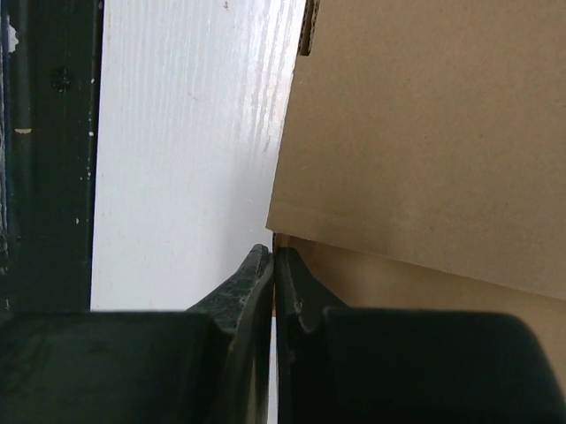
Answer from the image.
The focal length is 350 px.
distance camera to the spot at column 294, row 142	0.129 m.
the spot at column 241, row 313 observed depth	0.075 m.
farther object (the spot at column 149, row 304 | the spot at column 462, row 93)	The spot at column 149, row 304.
the spot at column 457, row 64 camera range	0.117 m.
the spot at column 80, row 293 depth estimate	0.232 m.
spatial distance the spot at column 80, row 293 to the spot at column 149, row 304	0.052 m.
the spot at column 219, row 276 z distance from camera	0.206 m.
